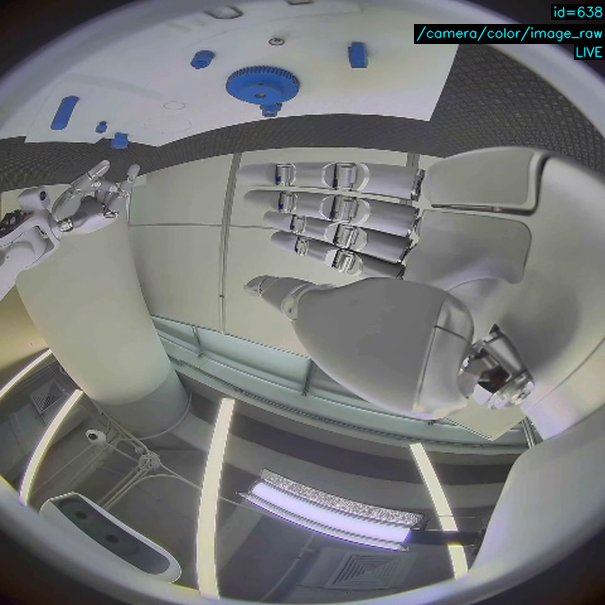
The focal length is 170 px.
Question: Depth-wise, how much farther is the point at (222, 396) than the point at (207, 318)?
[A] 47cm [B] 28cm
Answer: B

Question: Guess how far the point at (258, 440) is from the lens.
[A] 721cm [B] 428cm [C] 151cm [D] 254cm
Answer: C

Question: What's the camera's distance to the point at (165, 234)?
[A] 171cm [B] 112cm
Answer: B

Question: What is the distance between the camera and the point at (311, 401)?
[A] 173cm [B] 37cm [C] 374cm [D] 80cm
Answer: A

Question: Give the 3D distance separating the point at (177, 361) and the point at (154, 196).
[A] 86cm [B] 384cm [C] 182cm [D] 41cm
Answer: C

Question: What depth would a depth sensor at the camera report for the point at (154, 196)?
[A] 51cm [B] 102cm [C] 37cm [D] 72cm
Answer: B

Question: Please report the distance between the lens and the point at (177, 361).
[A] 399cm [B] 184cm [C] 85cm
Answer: B

